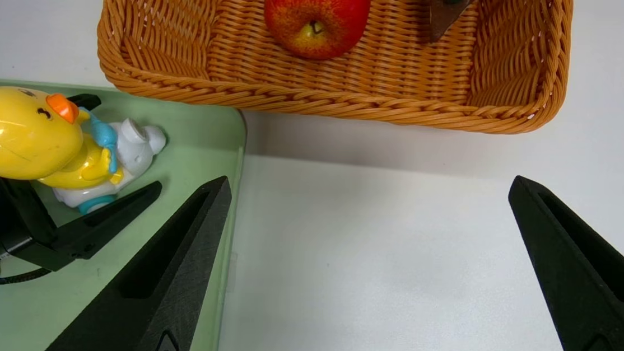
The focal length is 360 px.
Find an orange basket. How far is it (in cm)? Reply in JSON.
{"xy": [189, 51], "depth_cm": 29.2}
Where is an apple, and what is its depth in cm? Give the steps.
Pixel: (315, 27)
Opposite edges: (269, 29), (363, 29)
Apparent span = 363 - 269 = 94 px
Actual span ≈ 6.9 cm
Distance = focal length * actual span / apparent span = 360 * 6.9 / 94 = 26.4 cm
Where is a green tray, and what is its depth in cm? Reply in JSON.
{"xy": [32, 308], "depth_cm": 29.1}
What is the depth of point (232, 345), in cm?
28.3
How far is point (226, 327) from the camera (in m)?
0.286
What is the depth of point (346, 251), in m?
0.293
